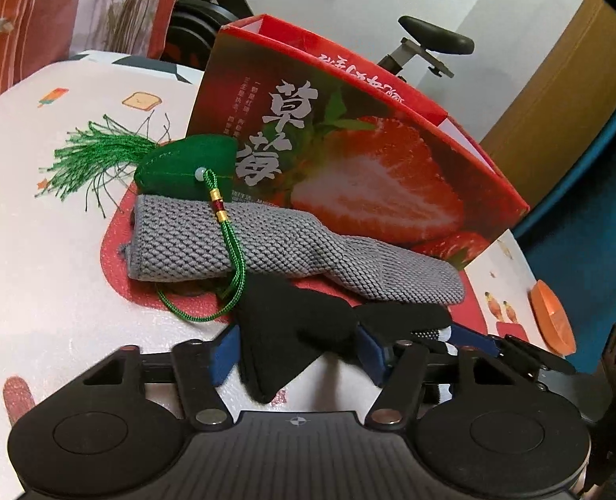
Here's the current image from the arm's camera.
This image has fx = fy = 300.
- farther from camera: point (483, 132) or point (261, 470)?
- Point (483, 132).
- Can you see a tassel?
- Yep.
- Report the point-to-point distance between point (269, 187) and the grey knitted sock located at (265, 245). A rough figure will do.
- 3 inches.
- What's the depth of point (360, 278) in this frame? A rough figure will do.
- 8 inches.
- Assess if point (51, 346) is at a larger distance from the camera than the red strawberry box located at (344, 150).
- Nope.
